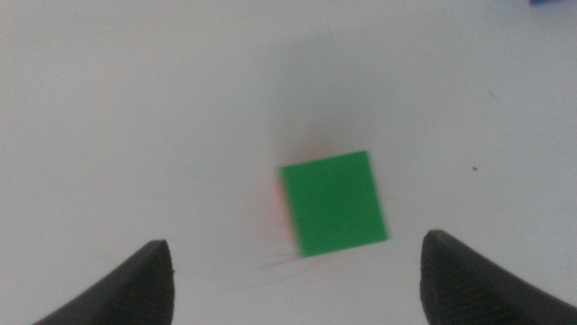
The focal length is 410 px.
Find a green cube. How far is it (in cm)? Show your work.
Pixel: (333, 202)
Opposite edges: (287, 213), (378, 194)
Span in pixels = √((378 - 287)² + (213 - 194)²) = 93 px
True span ≈ 4.6 cm
Distance = focal length · true span / span in pixels = 410 · 4.6 / 93 = 20.3 cm
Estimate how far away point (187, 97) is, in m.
0.32
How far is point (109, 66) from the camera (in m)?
0.32
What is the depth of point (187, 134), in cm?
31.4
